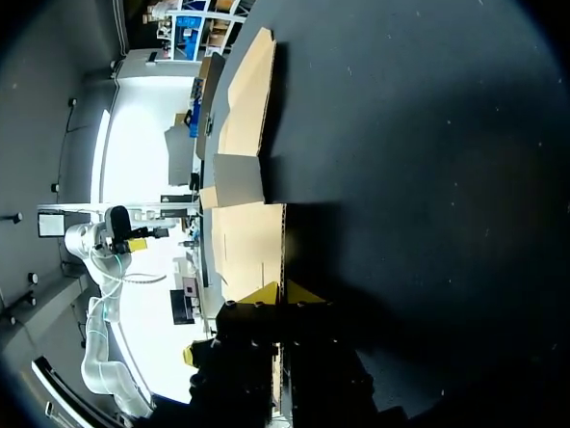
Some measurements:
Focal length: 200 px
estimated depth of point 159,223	153.8 cm.
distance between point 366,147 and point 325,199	3.3 cm.
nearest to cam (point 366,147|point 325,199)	Point 366,147.
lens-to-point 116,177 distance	248.8 cm.
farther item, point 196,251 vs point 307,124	Point 196,251.
